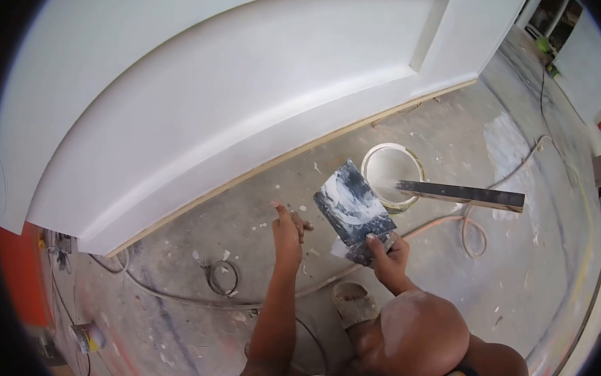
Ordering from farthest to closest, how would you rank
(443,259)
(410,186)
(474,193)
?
(443,259) → (410,186) → (474,193)

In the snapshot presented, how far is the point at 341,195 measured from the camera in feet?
1.25

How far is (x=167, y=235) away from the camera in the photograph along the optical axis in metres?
0.65

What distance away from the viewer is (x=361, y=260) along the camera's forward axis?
1.257 ft

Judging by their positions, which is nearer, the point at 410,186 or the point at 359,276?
the point at 410,186

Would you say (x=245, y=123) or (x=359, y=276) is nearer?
(x=245, y=123)

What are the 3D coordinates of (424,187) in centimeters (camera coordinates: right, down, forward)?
(27.4, -0.1, 41.3)

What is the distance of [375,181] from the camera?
562mm

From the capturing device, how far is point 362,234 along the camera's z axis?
1.226ft

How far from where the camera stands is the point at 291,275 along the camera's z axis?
409mm

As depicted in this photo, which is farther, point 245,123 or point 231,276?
point 231,276

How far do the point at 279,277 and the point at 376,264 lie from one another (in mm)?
188

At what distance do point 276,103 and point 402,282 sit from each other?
1.565 feet

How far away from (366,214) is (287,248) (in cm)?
16.4

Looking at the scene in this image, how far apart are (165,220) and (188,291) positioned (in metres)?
0.25

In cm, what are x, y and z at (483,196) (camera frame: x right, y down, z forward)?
(34.2, 1.7, 28.6)

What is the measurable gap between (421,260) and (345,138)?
1.650 ft

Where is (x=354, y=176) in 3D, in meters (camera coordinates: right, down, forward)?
(0.095, -0.020, 0.364)

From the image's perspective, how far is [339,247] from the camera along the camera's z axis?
0.40 metres

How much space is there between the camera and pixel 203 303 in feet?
1.86

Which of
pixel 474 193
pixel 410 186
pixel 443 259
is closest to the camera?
pixel 474 193

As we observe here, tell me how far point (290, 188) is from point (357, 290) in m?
0.38

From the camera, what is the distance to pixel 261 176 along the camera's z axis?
0.70 metres
